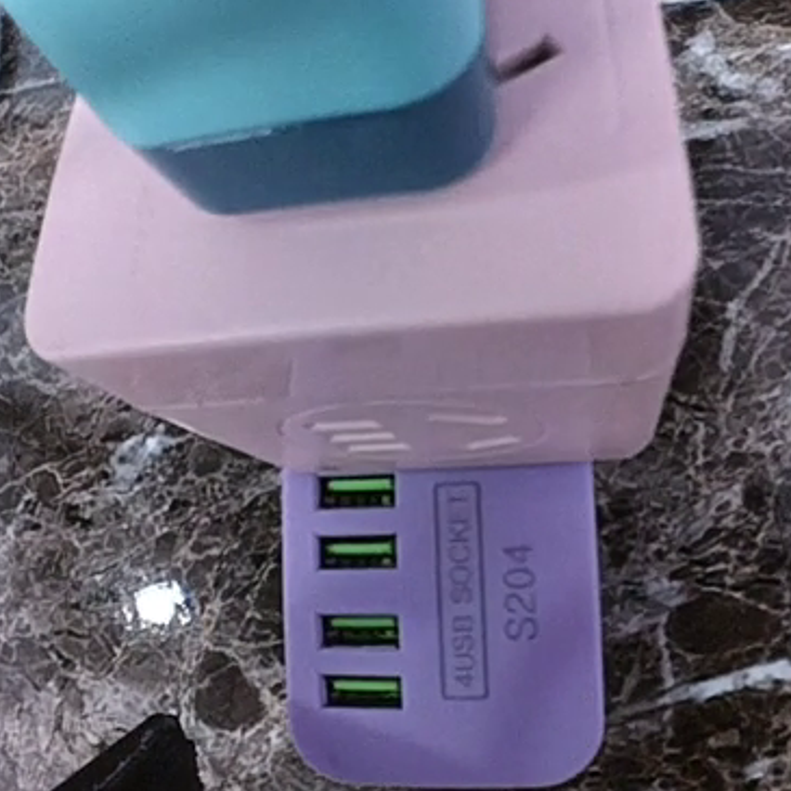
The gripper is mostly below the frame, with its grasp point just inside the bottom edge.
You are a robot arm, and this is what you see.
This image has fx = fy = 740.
What vertical correction in the tool frame aligns the tool tip with the purple USB strip at (449, 633)?
Up: 0.4 inches

Before grasping the teal plug at (241, 24), what lateral and vertical alignment move is needed?
Left: 0.6 inches / up: 3.6 inches

lateral offset of the purple USB strip at (449, 633) from the gripper fingers?
Left: 0.3 inches

How do I reposition the tool tip sideways and up or down so it's aimed at the pink socket at (395, 284)?
Left: 0.3 inches / up: 2.8 inches

how far in front of the tool tip is the purple USB strip at (449, 633), along the approach
0.7 inches

